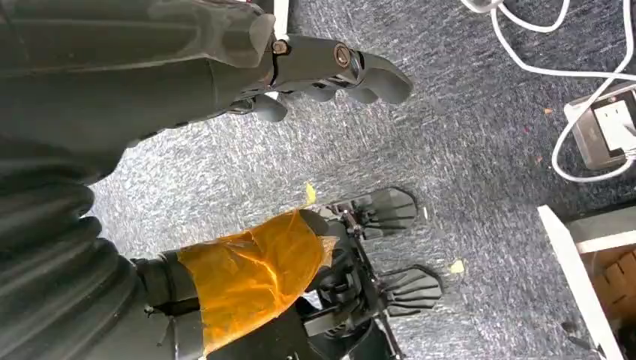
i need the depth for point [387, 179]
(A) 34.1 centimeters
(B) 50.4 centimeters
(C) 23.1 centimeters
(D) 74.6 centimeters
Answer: (D) 74.6 centimeters
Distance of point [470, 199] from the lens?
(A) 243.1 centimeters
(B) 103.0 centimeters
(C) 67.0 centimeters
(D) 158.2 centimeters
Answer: (C) 67.0 centimeters
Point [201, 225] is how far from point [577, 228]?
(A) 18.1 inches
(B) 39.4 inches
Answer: (B) 39.4 inches
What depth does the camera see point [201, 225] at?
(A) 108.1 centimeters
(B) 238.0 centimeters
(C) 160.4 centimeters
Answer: (A) 108.1 centimeters
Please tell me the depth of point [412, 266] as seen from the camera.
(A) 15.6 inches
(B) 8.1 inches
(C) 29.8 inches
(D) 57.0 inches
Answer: (C) 29.8 inches
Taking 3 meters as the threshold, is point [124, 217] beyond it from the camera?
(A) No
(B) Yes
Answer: (A) No
